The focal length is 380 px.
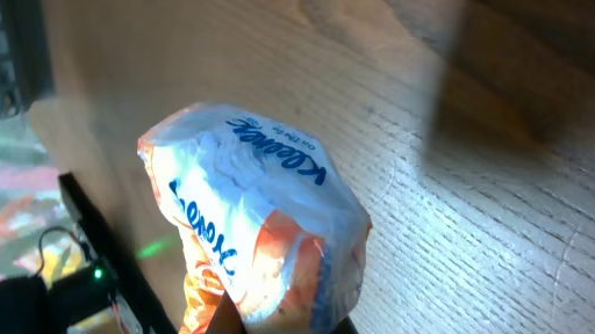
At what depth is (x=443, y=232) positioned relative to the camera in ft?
0.454

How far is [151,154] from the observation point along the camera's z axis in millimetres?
86

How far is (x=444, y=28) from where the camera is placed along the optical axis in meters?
0.117

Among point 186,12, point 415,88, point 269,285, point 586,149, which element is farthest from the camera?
point 186,12

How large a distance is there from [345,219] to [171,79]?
0.689 ft

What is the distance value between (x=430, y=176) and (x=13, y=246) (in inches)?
46.62

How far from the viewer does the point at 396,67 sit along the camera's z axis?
0.431 feet

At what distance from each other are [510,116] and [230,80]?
0.134 meters

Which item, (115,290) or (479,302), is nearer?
(479,302)

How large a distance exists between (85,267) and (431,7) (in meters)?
0.511

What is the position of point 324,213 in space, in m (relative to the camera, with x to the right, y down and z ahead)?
(0.005, 0.008, 0.067)

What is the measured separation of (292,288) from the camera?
6.3cm

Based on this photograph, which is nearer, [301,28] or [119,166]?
[301,28]

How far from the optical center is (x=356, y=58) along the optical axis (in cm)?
14.1

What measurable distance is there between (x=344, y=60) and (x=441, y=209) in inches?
2.55

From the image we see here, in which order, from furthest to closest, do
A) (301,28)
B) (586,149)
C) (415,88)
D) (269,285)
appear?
1. (301,28)
2. (415,88)
3. (586,149)
4. (269,285)

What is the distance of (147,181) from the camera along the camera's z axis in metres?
0.334

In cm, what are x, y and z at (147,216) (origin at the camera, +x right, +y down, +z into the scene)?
(-15.1, 4.9, 36.7)

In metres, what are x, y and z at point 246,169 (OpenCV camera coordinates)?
(-0.010, 0.001, 0.073)

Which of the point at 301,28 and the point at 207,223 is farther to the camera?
the point at 301,28

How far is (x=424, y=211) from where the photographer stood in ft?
0.462

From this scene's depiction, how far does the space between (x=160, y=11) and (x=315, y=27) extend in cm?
12.7

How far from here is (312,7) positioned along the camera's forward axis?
0.485ft
